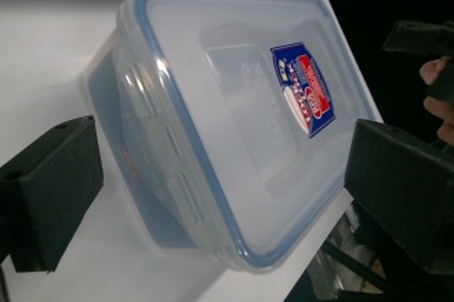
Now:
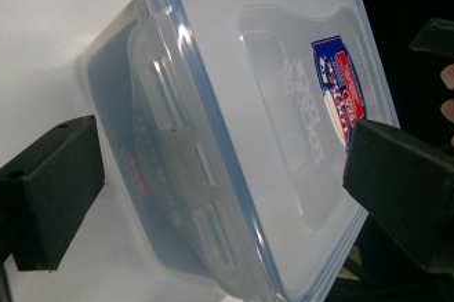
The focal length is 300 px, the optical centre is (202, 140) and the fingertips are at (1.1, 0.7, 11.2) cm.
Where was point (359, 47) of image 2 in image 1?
[325, 51]
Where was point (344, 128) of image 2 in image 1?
[306, 118]
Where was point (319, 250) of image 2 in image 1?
[283, 216]
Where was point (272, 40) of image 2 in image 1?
[232, 49]
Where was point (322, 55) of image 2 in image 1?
[281, 58]
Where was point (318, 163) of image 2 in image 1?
[278, 145]
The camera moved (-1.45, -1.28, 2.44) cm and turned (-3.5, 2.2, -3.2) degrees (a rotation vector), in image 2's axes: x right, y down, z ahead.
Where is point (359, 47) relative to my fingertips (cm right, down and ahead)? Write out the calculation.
In image 1: (325, 51)
Lens distortion: small
Corrected for the turn = (325, 51) rotated by (3.5, -2.2, 3.2) degrees = (319, 39)
Parallax in x = 319 - 359 = -40 px
Pixels from centre = 319 - 202 = 117 px
Depth = (focal length × move right - pixels from centre × move ahead) / parallax = (300 × (-1.45) - 117 × 2.44) / (-40) = (-435 - 285.48) / (-40) = -720.48 / (-40) = 18.0 cm
Right of the camera = (x - centre x) × depth / focal length = (359 - 202) × 18.0 / 300 = 9.4 cm
Down from the camera = (y - centre y) × depth / focal length = (47 - 140) × 18.0 / 300 = -5.6 cm
Offset = (right, down, depth) - fingertips = (9.4, -5.6, 18.0) - (1.1, 0.7, 11.2) = (8.3, -6.3, 6.8) cm
Between the fingers? no
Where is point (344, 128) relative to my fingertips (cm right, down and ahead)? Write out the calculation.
In image 1: (306, 118)
Lens distortion: small
Corrected for the turn = (306, 118) rotated by (3.5, -2.2, 3.2) degrees = (295, 105)
Parallax in x = 295 - 344 = -49 px
Pixels from centre = 295 - 202 = 93 px
Depth = (focal length × move right - pixels from centre × move ahead) / parallax = (300 × (-1.45) - 93 × 2.44) / (-49) = (-435 - 226.92) / (-49) = -661.92 / (-49) = 13.5 cm
Right of the camera = (x - centre x) × depth / focal length = (344 - 202) × 13.5 / 300 = 6.4 cm
Down from the camera = (y - centre y) × depth / focal length = (128 - 140) × 13.5 / 300 = -0.5 cm
Offset = (right, down, depth) - fingertips = (6.4, -0.5, 13.5) - (1.1, 0.7, 11.2) = (5.3, -1.2, 2.3) cm
Between the fingers? no
